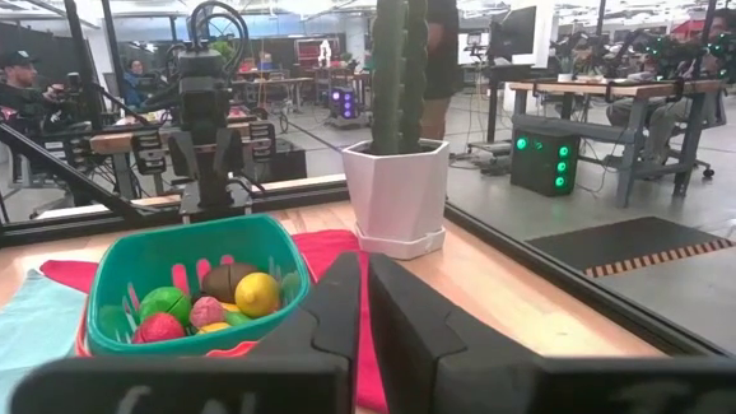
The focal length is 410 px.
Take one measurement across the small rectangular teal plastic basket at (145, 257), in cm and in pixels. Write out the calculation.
Physical size ≈ 15.6 cm
Edge pixels: (90, 305), (308, 272)
Apparent size = √((308 − 90)² + (305 − 272)²) = 220 px
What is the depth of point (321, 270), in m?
0.528
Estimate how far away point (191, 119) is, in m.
0.548
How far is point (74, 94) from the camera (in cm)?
210.8
